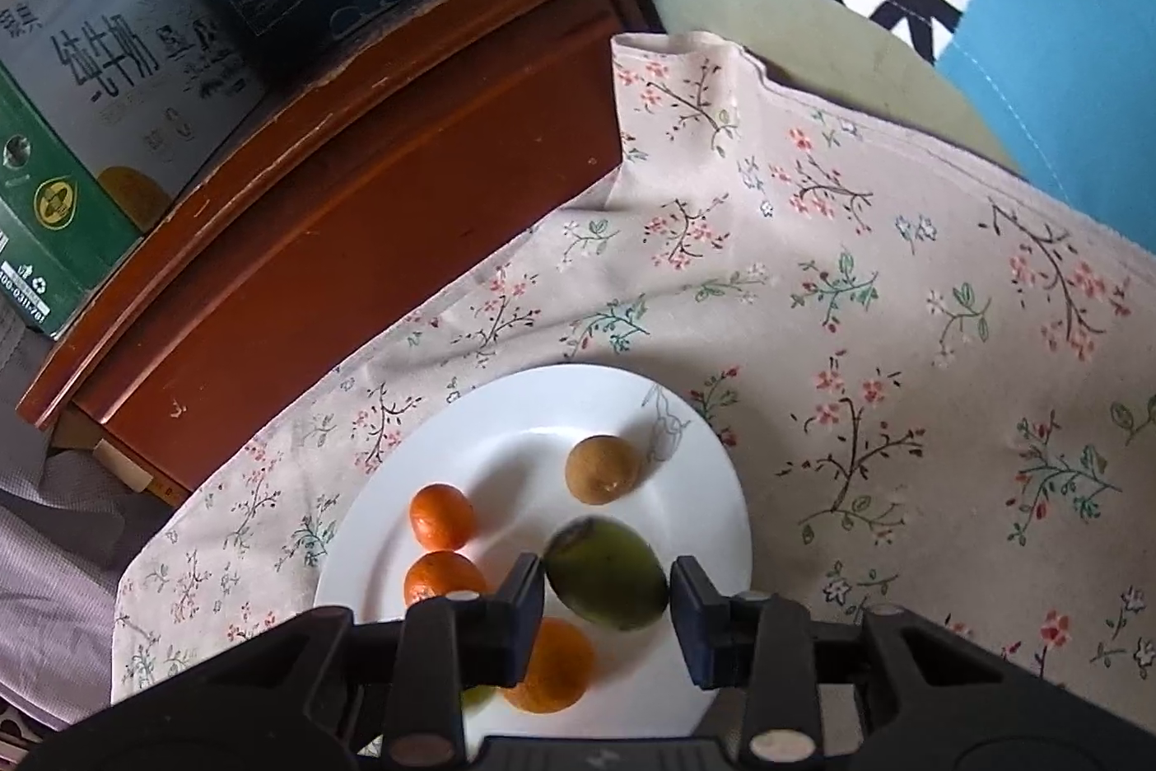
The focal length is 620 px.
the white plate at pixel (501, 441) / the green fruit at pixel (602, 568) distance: 16 cm
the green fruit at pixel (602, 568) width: 3 cm
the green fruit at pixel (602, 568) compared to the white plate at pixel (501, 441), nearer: The green fruit
